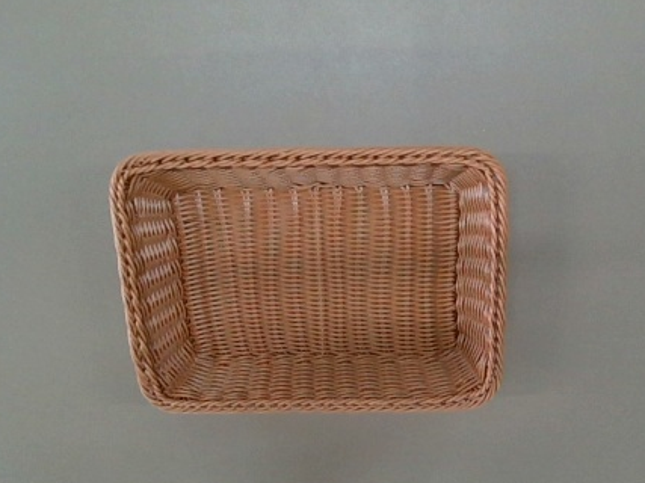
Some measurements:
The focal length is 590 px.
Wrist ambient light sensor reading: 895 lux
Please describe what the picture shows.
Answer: The picture shows an empty, rectangular woven basket with a braided rim, seen from above on a plain, smooth surface.
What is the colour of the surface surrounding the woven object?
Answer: The surface is grey.
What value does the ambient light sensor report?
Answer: 895 lux.
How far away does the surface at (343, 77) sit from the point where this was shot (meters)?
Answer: Estimated at 0.545 m.
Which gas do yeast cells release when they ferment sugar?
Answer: Yeast cells release carbon dioxide when they ferment sugar.
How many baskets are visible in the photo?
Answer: One basket.
